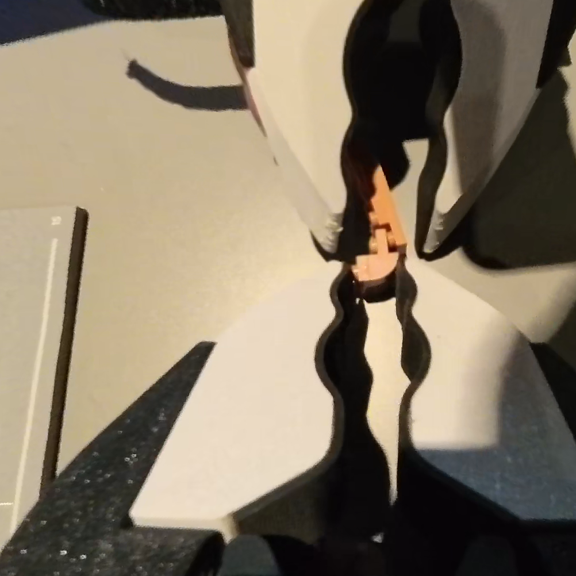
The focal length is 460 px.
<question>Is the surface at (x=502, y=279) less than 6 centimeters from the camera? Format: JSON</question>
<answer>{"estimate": false}</answer>
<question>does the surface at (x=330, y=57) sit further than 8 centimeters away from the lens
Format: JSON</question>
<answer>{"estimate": true}</answer>
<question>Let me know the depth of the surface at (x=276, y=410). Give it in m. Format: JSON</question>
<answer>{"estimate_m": 0.080}</answer>
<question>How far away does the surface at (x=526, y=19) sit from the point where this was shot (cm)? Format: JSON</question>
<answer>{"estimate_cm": 10.4}</answer>
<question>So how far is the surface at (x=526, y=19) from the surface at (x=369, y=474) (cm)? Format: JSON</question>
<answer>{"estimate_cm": 12.7}</answer>
